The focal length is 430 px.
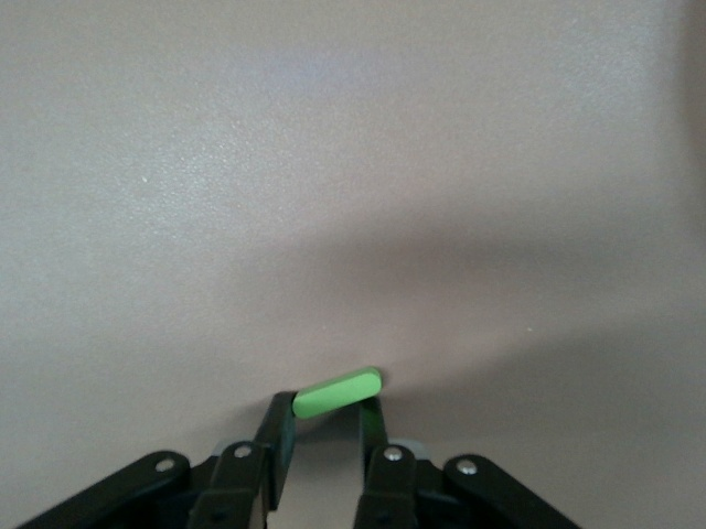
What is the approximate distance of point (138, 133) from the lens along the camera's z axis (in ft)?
0.486

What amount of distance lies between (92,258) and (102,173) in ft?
0.101

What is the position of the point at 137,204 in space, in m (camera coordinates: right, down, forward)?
(-0.078, -0.022, 0.151)

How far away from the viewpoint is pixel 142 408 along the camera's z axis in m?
0.160

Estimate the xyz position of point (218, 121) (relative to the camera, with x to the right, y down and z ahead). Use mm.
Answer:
(-47, -50, 147)

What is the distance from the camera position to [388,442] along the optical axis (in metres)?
0.125

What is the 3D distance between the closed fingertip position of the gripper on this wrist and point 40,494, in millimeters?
116

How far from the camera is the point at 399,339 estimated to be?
15.3cm

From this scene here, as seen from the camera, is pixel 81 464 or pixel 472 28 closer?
pixel 472 28

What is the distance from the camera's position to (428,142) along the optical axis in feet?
0.476

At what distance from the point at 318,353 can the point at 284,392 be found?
1.9 centimetres

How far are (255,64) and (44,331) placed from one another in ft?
0.409

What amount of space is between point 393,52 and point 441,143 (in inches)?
1.36

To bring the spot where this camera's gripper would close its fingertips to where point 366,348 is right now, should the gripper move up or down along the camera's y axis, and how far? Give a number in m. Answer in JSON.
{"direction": "up", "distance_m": 0.030}

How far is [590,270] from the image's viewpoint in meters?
0.148

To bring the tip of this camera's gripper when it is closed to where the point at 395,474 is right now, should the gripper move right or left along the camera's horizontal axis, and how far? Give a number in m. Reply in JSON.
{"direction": "right", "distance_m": 0.021}

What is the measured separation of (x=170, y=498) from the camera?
10.5 cm

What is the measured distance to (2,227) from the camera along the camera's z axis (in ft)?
0.505

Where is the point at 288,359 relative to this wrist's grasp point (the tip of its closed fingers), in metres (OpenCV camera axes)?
(-0.014, -0.026, -0.008)

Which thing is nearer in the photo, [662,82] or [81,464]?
[662,82]

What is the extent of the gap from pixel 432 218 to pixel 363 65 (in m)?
0.057

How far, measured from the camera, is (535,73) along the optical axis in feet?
0.464

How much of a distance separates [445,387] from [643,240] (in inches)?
3.38

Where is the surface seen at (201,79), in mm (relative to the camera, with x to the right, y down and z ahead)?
(-53, -64, 146)
